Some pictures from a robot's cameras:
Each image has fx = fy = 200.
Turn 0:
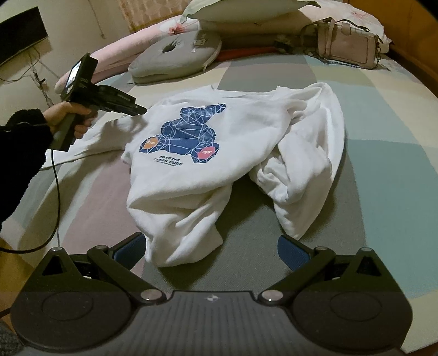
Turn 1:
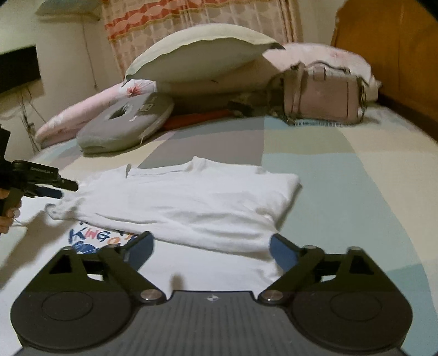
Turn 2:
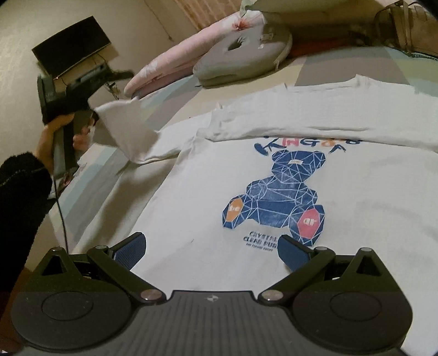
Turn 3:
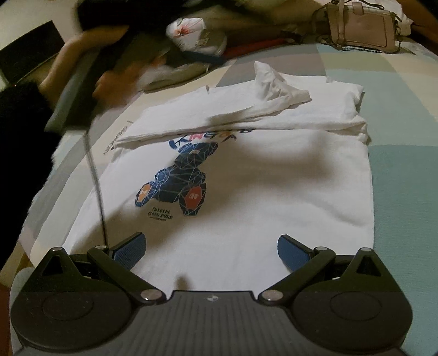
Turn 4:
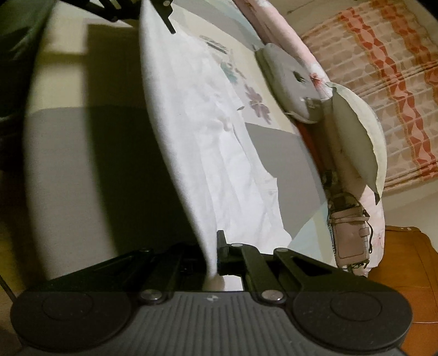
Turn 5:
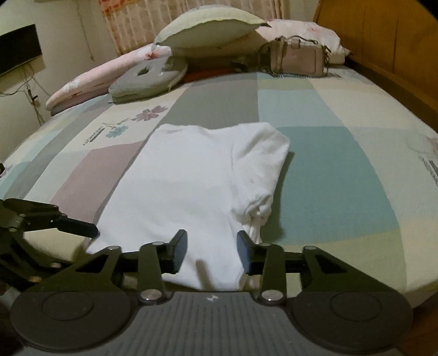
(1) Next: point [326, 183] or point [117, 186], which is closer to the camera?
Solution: point [326, 183]
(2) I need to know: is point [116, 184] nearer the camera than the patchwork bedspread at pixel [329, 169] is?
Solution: No.
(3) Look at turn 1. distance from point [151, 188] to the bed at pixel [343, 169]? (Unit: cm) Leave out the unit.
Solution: 28.9
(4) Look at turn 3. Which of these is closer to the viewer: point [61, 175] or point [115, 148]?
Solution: point [115, 148]
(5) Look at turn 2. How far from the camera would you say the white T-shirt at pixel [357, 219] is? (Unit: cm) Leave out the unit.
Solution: 14.2
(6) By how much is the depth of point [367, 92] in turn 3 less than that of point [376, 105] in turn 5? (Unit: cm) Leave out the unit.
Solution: 16.7
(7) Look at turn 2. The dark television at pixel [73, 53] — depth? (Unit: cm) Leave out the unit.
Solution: 125.1
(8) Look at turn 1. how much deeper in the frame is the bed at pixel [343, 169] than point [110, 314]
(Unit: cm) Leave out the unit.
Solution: 22.3
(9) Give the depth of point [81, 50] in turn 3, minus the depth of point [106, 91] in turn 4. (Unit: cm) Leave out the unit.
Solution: -5.9
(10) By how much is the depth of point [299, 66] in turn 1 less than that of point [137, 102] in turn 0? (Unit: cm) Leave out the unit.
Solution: 8.9
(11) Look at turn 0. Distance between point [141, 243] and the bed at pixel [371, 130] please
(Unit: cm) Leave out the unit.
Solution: 36.3
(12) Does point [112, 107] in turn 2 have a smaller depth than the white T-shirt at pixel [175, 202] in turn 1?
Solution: No.
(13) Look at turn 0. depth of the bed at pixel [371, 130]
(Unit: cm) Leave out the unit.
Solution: 27.0
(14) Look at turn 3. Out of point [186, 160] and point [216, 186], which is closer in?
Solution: point [216, 186]
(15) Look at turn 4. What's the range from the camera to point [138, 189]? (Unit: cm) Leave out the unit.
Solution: 17.6
